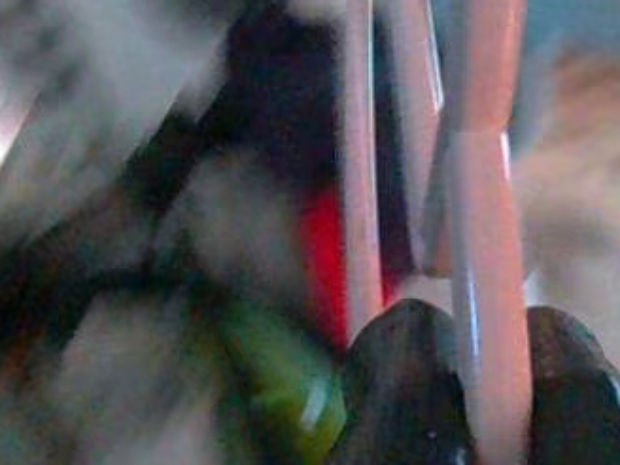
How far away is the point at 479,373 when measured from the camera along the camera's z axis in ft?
0.22

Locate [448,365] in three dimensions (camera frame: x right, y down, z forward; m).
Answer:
(0.013, 0.013, 0.072)

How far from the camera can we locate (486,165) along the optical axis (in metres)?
0.08

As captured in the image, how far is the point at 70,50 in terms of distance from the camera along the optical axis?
915mm

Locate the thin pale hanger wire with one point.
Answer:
[486, 186]

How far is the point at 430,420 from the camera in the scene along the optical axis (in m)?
0.06

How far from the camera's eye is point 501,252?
2.88 inches

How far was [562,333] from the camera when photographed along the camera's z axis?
0.246 feet

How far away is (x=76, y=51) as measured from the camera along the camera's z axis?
2.999ft

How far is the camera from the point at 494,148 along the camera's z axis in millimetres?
76
